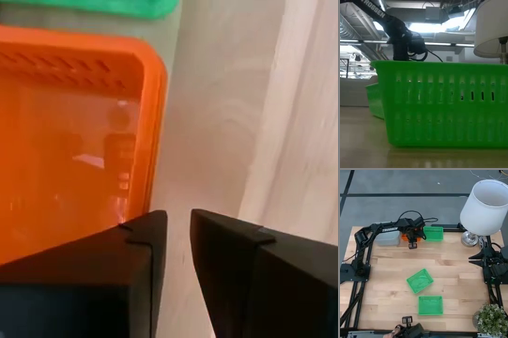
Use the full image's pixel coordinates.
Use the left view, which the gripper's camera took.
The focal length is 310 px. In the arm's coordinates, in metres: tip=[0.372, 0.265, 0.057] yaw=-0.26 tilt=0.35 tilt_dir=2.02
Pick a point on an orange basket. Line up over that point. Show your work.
Orange basket: at (16, 140)
Going straight down, the gripper lands at: (194, 195)
Offset right in the image ≈ -0.099 m
Offset up in the image ≈ 0.031 m
Image right, in the arm's axes = (cos(yaw), sin(yaw)) = (cos(-0.26), sin(-0.26)) = (0.966, -0.257)
Image up, in the arm's axes = (-sin(yaw), cos(yaw)) = (0.257, 0.966)
Move = offset right × image right + offset up × image up = -0.099 × (0.966, -0.257) + 0.031 × (0.257, 0.966) = (-0.088, 0.055) m
New position = tip + move = (0.372, 0.265) + (-0.088, 0.055) = (0.284, 0.320) m
Distance to move = √((-0.088)² + 0.055²) = 0.104 m
Lined up to begin with (within 0.02 m)? 0.104 ≥ 0.02, so no
